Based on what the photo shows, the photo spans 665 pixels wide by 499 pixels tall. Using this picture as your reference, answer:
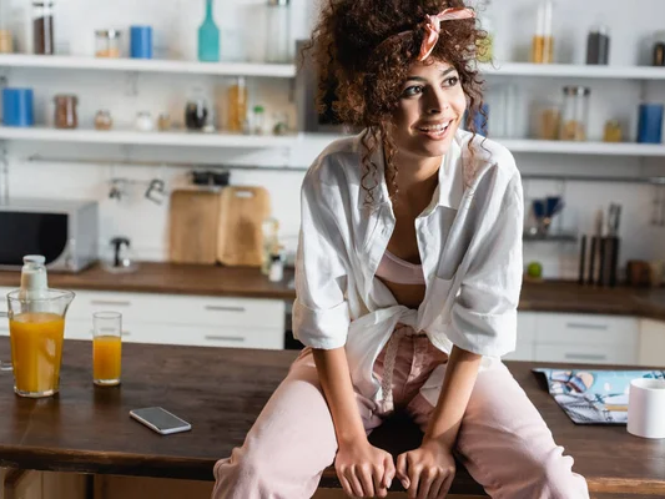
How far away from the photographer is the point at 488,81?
393cm

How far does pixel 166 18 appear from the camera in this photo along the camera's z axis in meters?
3.99

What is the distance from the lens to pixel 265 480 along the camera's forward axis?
155 cm

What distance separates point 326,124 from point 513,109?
78 centimetres

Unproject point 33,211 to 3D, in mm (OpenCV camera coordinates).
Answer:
(-1204, -153, 3773)

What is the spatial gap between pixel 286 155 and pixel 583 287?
1.38 m

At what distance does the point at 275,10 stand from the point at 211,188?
0.79 m

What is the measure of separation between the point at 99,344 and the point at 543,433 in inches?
36.2

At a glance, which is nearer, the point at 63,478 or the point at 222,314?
the point at 63,478

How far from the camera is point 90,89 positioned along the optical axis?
4.07 metres

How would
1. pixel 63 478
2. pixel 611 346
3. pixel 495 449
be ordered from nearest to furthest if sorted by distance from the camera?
pixel 495 449, pixel 63 478, pixel 611 346

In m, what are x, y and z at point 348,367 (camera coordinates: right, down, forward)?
(0.03, 0.23, 1.87)

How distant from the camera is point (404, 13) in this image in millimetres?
1704

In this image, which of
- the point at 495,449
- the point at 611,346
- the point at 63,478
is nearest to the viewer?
the point at 495,449

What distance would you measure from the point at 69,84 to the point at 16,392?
2.43 metres

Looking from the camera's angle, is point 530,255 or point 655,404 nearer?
point 655,404

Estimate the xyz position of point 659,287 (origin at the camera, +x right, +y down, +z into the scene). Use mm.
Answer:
(1371, 160, 3961)

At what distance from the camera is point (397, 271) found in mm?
1871

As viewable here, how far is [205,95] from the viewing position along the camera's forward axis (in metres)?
4.04

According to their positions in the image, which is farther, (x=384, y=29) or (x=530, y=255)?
(x=530, y=255)

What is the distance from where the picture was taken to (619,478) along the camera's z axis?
62.8 inches

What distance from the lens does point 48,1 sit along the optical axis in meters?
3.84

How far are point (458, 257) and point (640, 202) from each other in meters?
2.51
